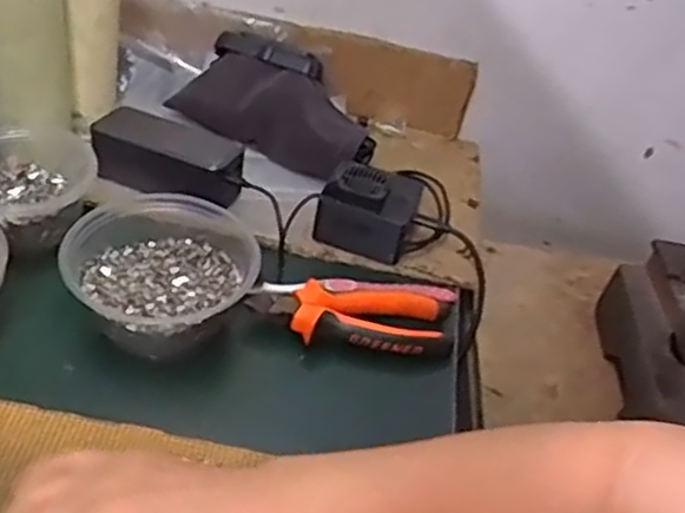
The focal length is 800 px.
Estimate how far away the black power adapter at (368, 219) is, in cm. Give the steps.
Opposite edges: (320, 196), (411, 226)
Real span across the view: about 8.0 cm
Span in the image = sqrt((411 - 320)^2 + (226 - 196)^2) = 96 px
Depth = focal length * real span / span in the image = 800 * 8.0 / 96 = 66.7 cm
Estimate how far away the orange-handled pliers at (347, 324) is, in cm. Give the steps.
Opposite edges: (250, 291), (450, 306)
Real span across the view: about 15.1 cm
Span in the image = sqrt((450 - 250)^2 + (306 - 291)^2) = 201 px
Depth = focal length * real span / span in the image = 800 * 15.1 / 201 = 60.1 cm
